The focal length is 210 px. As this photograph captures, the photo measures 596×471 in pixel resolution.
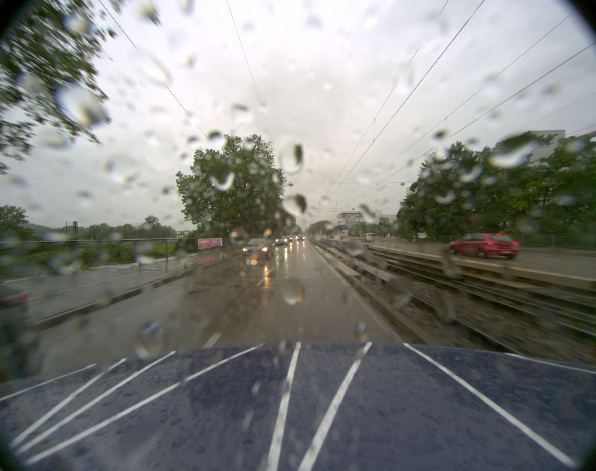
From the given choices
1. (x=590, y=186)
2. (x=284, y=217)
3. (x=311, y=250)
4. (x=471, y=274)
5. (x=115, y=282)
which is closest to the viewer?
(x=115, y=282)

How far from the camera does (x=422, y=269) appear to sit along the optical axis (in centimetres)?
960

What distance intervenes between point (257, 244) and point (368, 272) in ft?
22.2

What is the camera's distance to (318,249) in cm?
1782

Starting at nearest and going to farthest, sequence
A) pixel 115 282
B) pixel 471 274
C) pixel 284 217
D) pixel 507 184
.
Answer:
pixel 115 282
pixel 471 274
pixel 507 184
pixel 284 217

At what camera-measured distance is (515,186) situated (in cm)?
2629

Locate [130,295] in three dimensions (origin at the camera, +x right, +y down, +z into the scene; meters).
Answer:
(-4.57, 1.56, 5.68)

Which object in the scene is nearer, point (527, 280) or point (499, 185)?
point (527, 280)

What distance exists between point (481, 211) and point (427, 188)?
7831 millimetres

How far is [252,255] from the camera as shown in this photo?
12667 millimetres

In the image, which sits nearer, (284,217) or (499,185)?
(499,185)

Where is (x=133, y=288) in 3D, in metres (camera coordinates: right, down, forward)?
(-4.99, 1.51, 6.32)

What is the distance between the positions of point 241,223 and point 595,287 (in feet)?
115

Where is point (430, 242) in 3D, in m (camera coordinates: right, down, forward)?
(18.63, 0.72, 29.81)

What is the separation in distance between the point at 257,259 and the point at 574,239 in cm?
2820

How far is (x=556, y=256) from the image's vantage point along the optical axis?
13.3 meters

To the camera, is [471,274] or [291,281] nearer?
[291,281]

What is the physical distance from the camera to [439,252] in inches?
626

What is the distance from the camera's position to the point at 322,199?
33331mm

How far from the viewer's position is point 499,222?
2754 cm

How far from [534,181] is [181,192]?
4166 centimetres

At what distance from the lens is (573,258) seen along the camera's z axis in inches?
485

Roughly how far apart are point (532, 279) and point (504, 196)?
83.4 feet
